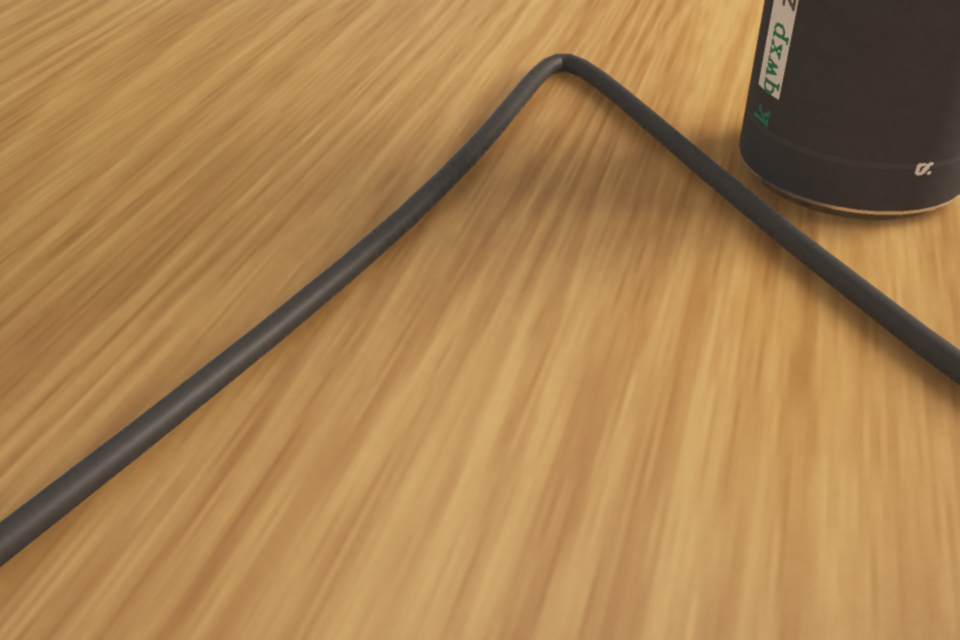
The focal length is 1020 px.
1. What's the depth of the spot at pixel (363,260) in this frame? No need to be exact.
26 centimeters
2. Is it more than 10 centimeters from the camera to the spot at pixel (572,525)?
yes
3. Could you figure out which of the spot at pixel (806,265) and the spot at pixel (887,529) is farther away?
the spot at pixel (806,265)
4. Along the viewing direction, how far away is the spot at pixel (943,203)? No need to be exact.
28 centimeters
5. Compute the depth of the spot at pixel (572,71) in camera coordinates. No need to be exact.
37 centimeters
